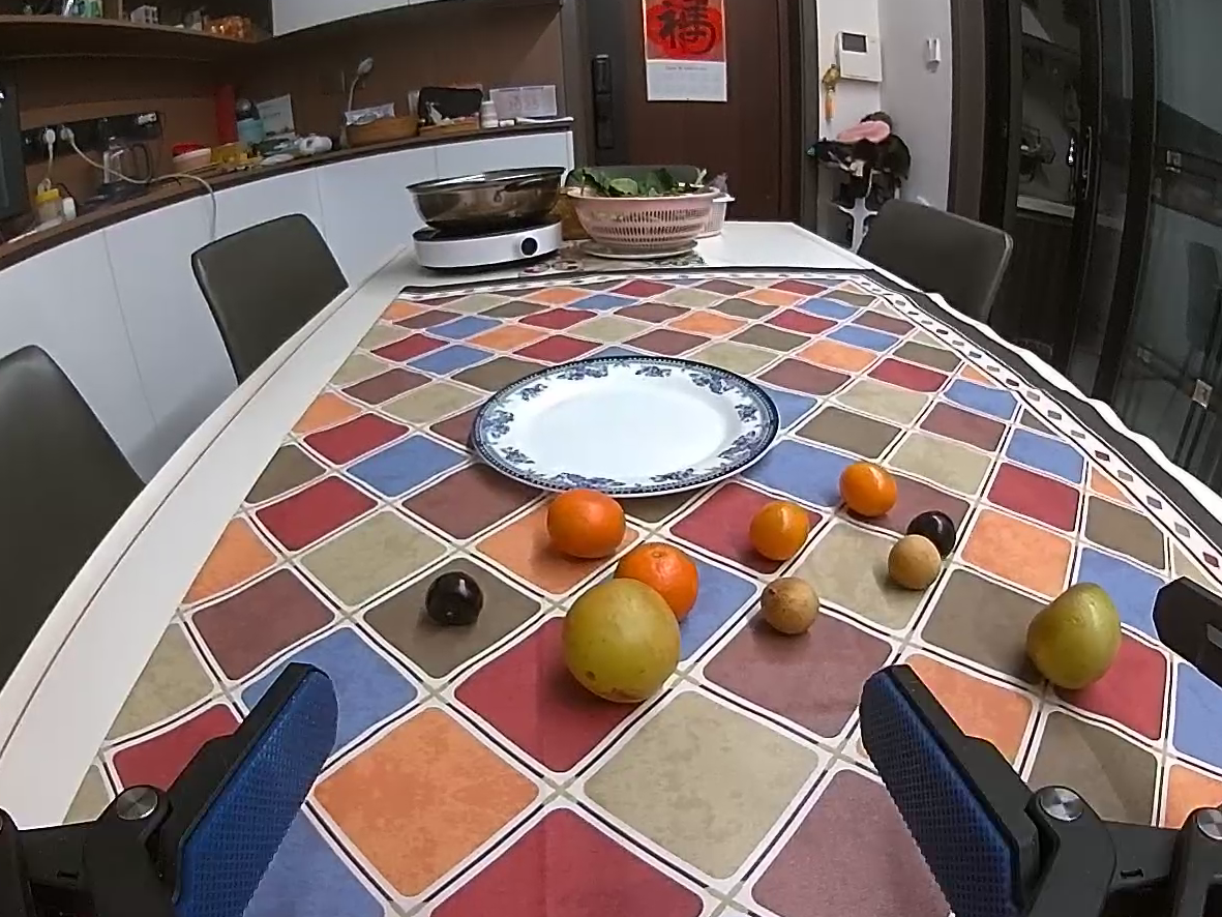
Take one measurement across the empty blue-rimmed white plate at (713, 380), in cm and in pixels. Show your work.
Actual size ≈ 21.6 cm
Opposite edges: (474, 425), (778, 425)
Apparent size = 778 - 474 = 304 px
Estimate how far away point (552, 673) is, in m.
0.272
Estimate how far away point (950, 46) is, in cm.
147.0
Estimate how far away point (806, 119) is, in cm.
210.7
